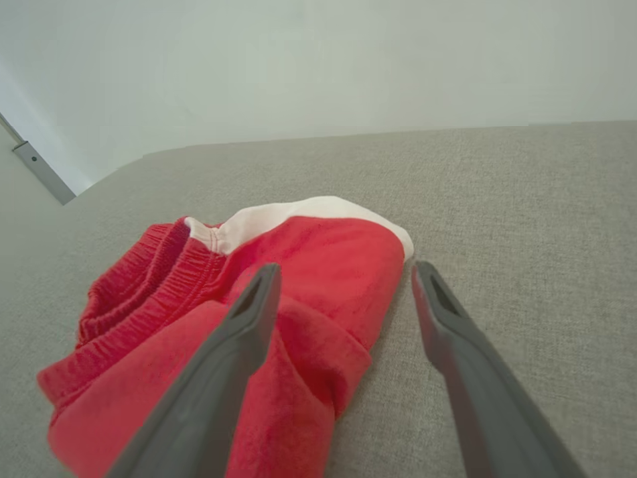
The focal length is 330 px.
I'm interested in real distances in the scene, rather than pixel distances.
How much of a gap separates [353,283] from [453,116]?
422 mm

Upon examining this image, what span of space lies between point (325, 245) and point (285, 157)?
0.735ft

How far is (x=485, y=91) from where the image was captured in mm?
435

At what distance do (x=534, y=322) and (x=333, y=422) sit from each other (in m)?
0.100

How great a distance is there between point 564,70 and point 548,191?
0.294 m

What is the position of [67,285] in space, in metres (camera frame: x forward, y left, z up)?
(0.298, 0.212, -0.040)

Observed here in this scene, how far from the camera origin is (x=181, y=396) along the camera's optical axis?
6.6cm

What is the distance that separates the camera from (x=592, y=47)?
353mm

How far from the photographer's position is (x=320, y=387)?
12.6 centimetres

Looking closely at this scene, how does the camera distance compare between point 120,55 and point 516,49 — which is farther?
point 120,55

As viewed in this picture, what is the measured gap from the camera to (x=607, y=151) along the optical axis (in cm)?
21.7

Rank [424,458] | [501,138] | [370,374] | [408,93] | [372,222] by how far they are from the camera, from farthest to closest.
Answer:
[408,93] > [501,138] > [372,222] > [370,374] > [424,458]

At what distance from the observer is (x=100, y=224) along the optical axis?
1.249 ft

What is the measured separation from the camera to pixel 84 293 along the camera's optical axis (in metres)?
0.280

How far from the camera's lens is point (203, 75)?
63.0cm

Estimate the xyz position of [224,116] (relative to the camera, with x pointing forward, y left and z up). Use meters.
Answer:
(0.668, 0.175, 0.232)

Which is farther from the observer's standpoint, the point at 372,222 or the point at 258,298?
the point at 372,222

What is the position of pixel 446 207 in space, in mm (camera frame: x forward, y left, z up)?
(217, -87, 22)

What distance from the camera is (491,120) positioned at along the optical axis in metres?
0.452

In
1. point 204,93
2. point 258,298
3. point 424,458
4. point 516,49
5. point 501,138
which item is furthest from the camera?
point 204,93

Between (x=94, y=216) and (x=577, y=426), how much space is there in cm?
47.5

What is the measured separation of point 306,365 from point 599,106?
1.612 feet

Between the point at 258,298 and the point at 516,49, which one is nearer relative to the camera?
the point at 258,298
